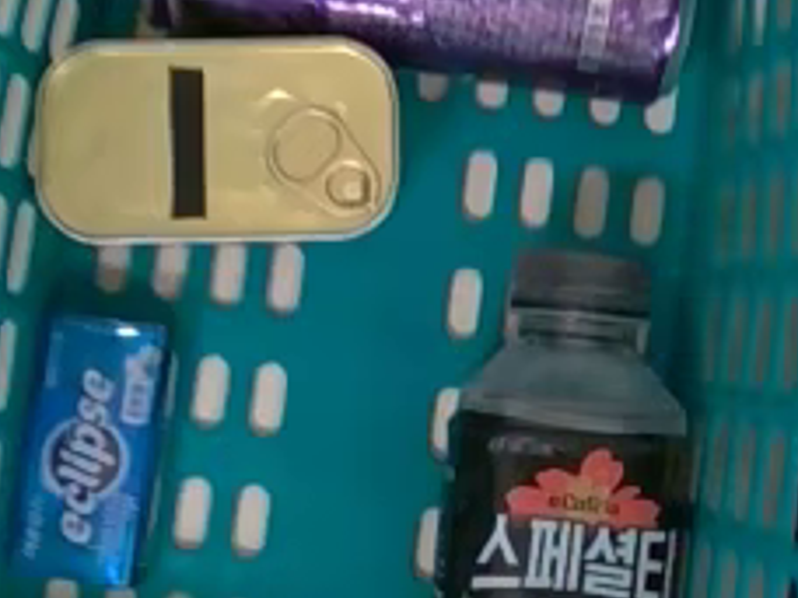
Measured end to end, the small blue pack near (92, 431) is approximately 75 millimeters.
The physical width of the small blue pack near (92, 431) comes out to 37 millimeters.
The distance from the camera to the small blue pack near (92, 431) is 397 millimeters.
